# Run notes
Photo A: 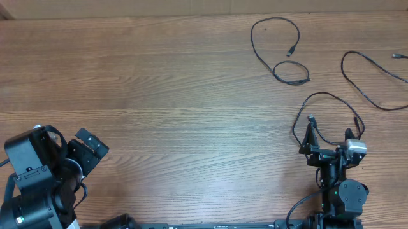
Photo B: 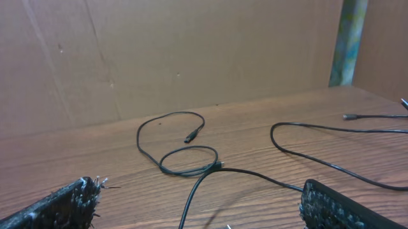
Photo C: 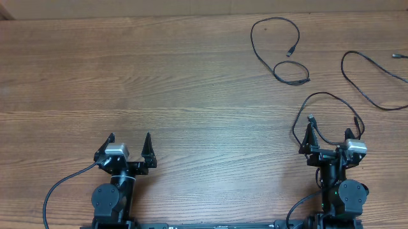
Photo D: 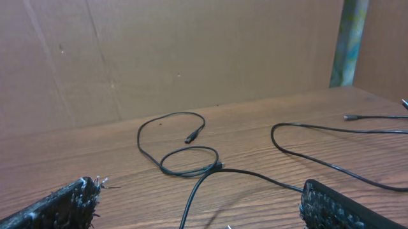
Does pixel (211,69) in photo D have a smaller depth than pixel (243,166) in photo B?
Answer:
no
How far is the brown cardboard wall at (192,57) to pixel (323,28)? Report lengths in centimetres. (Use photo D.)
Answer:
around 38.3 centimeters
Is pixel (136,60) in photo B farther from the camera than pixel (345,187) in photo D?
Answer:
yes
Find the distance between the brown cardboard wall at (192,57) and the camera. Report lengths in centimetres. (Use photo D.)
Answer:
around 58.3 centimeters
